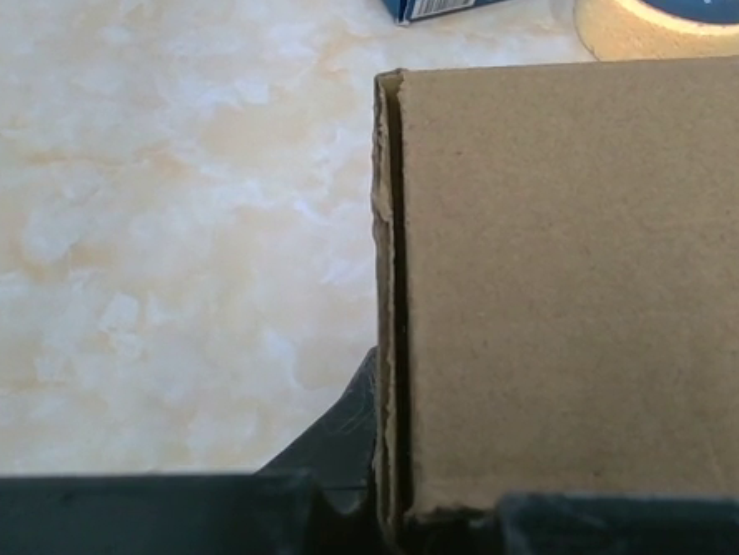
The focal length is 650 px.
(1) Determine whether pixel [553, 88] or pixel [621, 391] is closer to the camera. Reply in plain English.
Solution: Comparing pixel [553, 88] with pixel [621, 391], the nearer to the camera is pixel [621, 391].
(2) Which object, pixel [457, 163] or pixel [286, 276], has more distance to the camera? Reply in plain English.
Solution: Comparing pixel [457, 163] with pixel [286, 276], the object at greater depth is pixel [286, 276].
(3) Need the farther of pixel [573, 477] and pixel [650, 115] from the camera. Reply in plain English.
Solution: Out of pixel [573, 477] and pixel [650, 115], the one further from the camera is pixel [650, 115].
